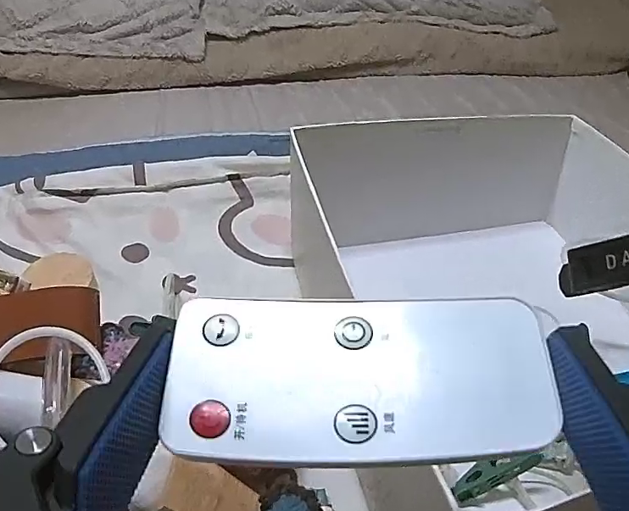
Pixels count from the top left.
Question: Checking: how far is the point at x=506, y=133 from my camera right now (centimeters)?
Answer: 38.6cm.

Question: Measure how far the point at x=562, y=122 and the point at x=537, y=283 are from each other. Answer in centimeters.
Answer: 13.5cm.

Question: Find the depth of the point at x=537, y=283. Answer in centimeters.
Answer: 38.0cm.

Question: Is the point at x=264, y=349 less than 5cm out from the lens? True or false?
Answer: False.

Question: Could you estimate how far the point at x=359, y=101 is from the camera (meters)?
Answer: 0.686m.

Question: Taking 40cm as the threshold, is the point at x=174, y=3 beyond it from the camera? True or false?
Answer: True.

